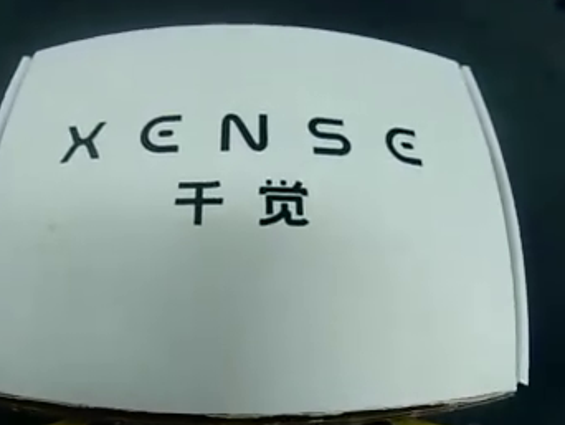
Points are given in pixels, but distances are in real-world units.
Input: What is the Euclidean distance between pixel column 326, row 43 and pixel column 192, row 37? A rough figure will do.
Output: about 5 centimetres
Input: What is the Euclidean distance between pixel column 156, row 319 and pixel column 524, row 362? A rough figure will do.
Output: about 13 centimetres
Input: What is the Euclidean distance between pixel column 299, row 394 and pixel column 172, row 71? A rough figure will do.
Output: about 12 centimetres
